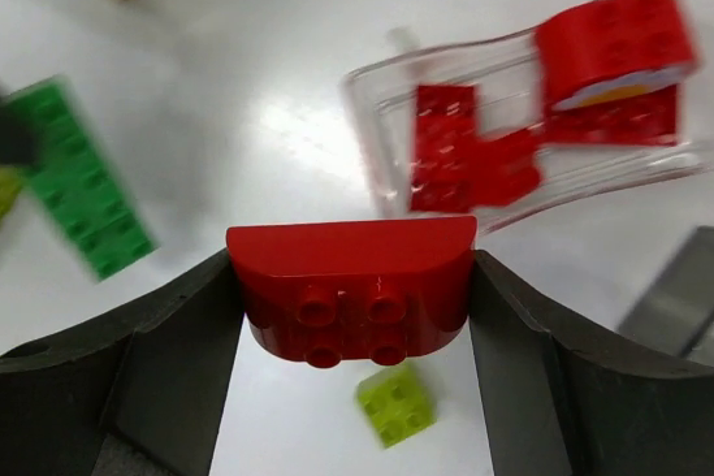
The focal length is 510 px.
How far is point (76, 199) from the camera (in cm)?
20.3
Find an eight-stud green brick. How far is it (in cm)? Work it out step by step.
Position in the image: (70, 180)
Edge pixels: (19, 91), (121, 268)
Span in pixels = sqrt((121 - 19)**2 + (268 - 91)**2) = 204 px
Physical span ~ 8.3 cm
Depth = focal length * physical span / span in pixels = 510 * 8.3 / 204 = 20.8 cm
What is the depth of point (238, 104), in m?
0.28
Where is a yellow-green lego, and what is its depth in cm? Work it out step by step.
Position in the image: (394, 399)
Edge pixels: (379, 372), (413, 433)
Span in pixels = sqrt((413 - 379)**2 + (433 - 372)**2) = 70 px
Physical span ~ 3.4 cm
Depth = focal length * physical span / span in pixels = 510 * 3.4 / 70 = 24.8 cm
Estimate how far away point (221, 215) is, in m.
0.28
